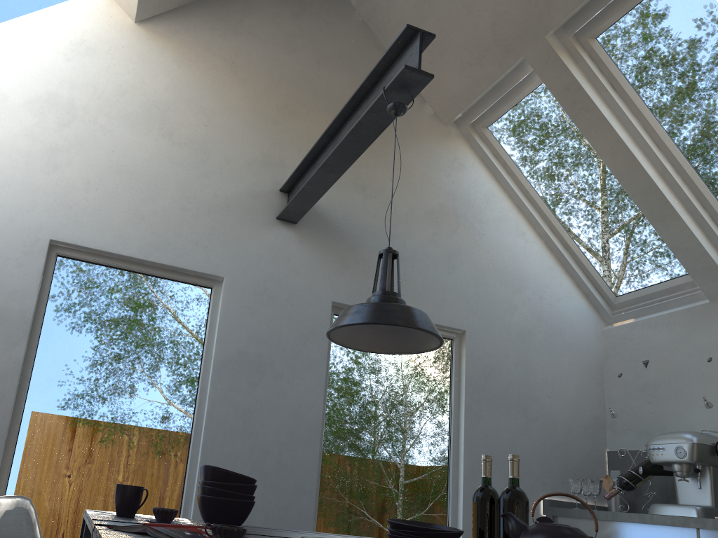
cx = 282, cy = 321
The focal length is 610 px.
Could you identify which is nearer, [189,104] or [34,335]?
[34,335]

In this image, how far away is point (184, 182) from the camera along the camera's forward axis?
12.1ft

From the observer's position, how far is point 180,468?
338 cm

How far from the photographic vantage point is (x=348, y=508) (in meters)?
3.63

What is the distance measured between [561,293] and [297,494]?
8.19 feet

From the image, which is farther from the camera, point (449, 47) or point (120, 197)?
point (449, 47)

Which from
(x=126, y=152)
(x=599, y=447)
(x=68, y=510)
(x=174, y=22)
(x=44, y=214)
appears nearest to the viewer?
(x=68, y=510)

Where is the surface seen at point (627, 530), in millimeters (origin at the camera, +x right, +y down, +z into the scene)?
(1894, 1159, 3393)

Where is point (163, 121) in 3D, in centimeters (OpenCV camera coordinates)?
(-71, -121, 372)

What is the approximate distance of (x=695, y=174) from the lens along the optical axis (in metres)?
3.54

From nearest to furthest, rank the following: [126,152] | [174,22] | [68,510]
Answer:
1. [68,510]
2. [126,152]
3. [174,22]

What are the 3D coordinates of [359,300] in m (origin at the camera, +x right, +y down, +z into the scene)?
(0.48, -0.13, 3.89)

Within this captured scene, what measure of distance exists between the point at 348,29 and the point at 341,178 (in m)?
1.18

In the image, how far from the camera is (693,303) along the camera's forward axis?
12.8 ft

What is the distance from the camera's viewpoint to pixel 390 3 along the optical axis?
420cm

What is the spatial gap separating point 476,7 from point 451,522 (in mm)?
3181

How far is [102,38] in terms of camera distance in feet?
12.2

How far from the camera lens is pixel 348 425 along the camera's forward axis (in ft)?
12.3

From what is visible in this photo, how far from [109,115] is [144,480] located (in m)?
2.11

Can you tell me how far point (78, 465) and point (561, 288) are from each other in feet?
11.5

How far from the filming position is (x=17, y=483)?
10.1 ft

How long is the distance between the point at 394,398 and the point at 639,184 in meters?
1.96

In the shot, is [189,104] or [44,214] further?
[189,104]
